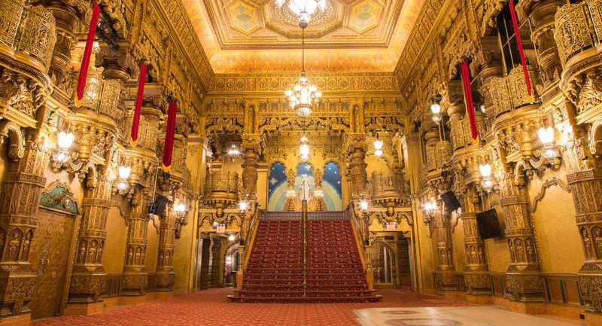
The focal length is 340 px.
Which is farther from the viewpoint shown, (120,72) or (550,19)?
(120,72)

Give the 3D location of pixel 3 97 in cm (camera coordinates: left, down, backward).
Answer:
(394, -87, -447)

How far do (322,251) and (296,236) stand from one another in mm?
1418

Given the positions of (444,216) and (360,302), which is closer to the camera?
(360,302)

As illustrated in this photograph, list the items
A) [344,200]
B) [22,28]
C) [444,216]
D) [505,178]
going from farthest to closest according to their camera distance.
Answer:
[344,200]
[444,216]
[505,178]
[22,28]

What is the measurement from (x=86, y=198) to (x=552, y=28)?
9556 millimetres

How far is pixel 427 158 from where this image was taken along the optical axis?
36.3 ft

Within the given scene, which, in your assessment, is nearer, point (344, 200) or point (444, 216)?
point (444, 216)

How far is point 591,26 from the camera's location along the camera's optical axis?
469 cm

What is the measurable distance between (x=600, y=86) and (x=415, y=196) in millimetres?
8960

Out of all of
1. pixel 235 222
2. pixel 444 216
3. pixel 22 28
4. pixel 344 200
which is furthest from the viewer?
pixel 344 200

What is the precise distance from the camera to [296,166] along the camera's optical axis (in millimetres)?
19422

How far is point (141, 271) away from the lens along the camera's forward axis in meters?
8.79

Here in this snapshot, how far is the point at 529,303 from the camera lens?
6.33 meters

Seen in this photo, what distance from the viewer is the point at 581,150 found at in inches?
202

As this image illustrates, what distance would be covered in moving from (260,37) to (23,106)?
987 cm

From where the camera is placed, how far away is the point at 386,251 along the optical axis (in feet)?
57.9

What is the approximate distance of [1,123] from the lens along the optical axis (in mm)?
4656

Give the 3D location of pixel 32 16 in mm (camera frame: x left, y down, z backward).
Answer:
(3786, -2060, -4766)

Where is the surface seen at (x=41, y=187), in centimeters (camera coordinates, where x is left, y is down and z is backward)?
(408, 39, -530)

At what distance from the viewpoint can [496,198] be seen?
320 inches

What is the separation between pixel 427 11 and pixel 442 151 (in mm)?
4364

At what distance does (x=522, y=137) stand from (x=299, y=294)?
20.9 ft
